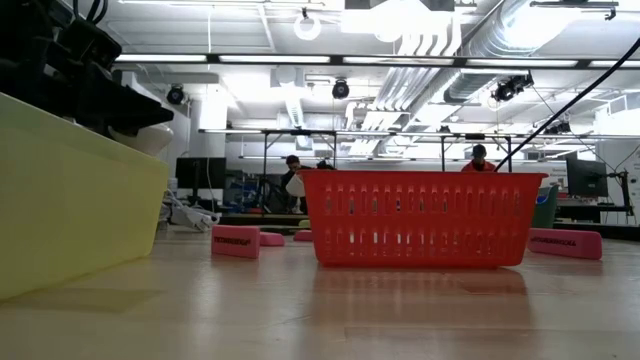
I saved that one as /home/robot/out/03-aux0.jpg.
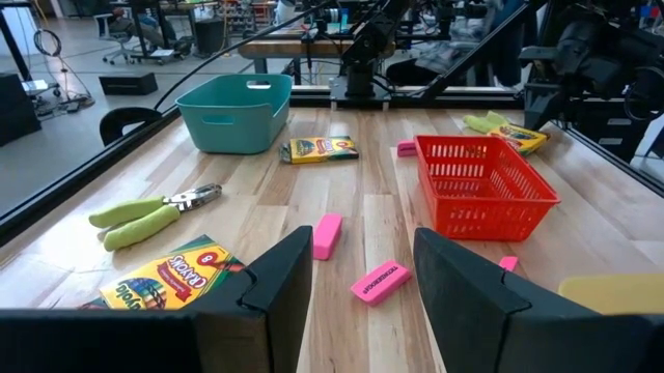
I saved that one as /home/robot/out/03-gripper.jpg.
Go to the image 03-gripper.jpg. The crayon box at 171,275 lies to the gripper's left.
